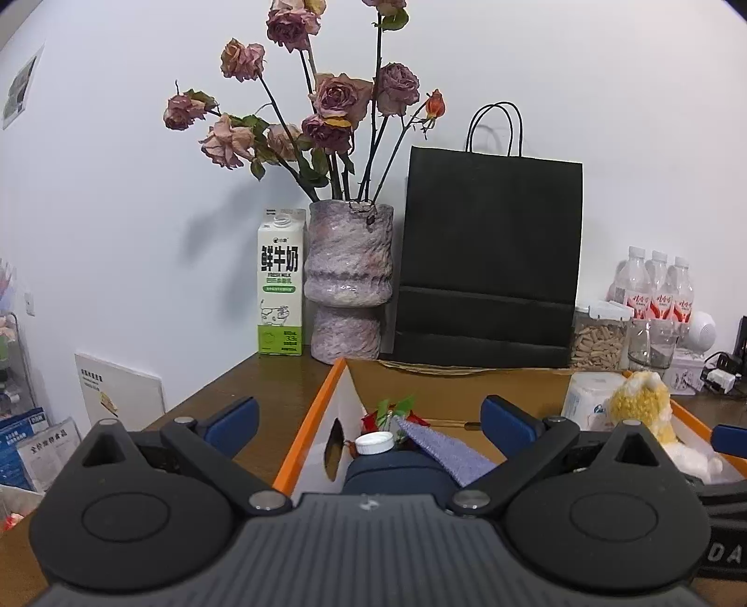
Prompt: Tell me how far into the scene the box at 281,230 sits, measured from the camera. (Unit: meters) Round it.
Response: ~0.52 m

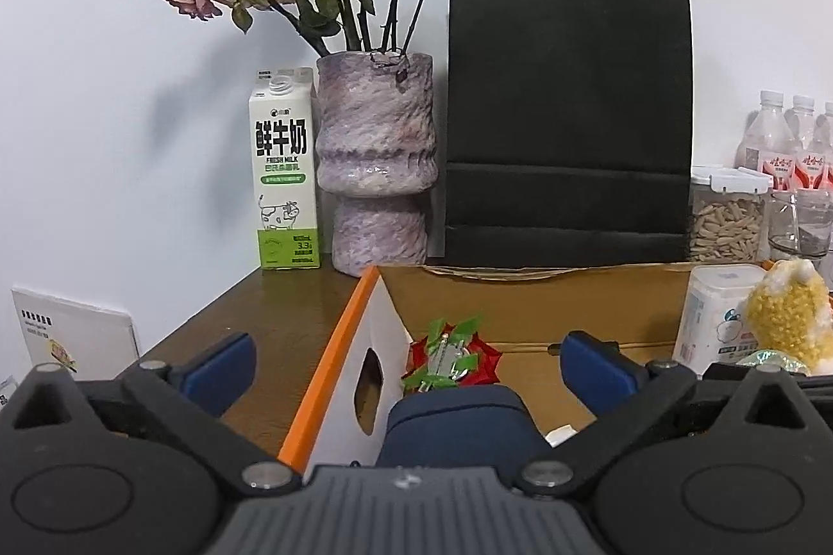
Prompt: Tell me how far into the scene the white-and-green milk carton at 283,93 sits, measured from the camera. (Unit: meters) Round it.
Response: ~0.52 m

